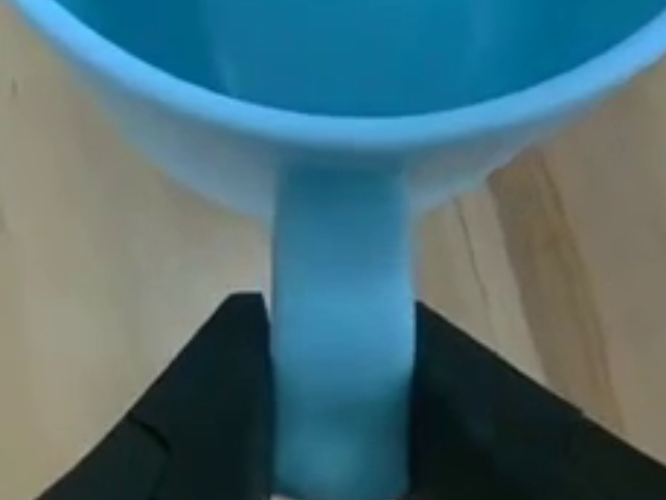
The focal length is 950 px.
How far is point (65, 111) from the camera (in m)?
0.18
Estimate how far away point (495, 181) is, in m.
0.17
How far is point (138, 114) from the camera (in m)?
0.08
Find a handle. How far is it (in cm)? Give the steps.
Position in the image: (341, 300)
Opposite edges: (271, 338), (414, 338)
Size in the image = 414 − 271 = 143 px
True size ≈ 1.3 cm
Depth = focal length × true size / size in the image = 950 × 1.3 / 143 = 8.6 cm
